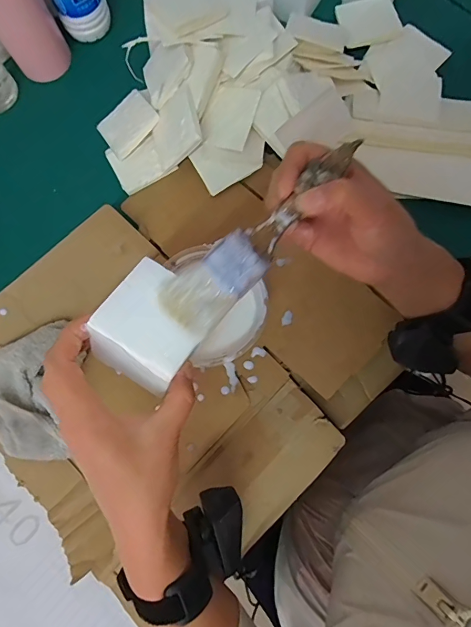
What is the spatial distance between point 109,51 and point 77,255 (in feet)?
1.005

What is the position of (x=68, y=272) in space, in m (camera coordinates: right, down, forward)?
(-0.183, -0.045, 0.438)

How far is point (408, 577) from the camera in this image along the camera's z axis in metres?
0.254

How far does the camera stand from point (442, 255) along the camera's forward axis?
313 millimetres

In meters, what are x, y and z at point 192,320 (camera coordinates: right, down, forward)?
(-0.029, 0.005, 0.268)

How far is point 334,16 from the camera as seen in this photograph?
504 millimetres

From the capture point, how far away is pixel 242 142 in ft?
1.449

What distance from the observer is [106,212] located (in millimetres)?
429

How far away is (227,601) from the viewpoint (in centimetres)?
32.5

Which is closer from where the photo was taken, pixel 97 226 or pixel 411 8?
pixel 97 226

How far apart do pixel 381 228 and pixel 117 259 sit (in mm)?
288

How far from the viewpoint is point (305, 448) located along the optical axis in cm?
38.1

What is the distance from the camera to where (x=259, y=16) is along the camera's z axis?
17.12 inches

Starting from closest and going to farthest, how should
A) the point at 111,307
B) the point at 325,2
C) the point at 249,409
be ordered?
1. the point at 111,307
2. the point at 249,409
3. the point at 325,2

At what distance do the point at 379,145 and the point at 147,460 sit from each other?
0.421m

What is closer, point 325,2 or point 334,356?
point 334,356

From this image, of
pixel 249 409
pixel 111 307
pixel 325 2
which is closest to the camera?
pixel 111 307

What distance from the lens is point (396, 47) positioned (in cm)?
47.0

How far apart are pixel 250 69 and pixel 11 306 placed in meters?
0.362

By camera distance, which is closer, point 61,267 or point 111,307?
point 111,307

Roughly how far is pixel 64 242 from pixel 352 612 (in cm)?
41.0

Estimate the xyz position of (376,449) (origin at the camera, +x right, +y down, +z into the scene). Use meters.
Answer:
(0.169, 0.163, 0.481)

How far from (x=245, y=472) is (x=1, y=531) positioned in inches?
10.26
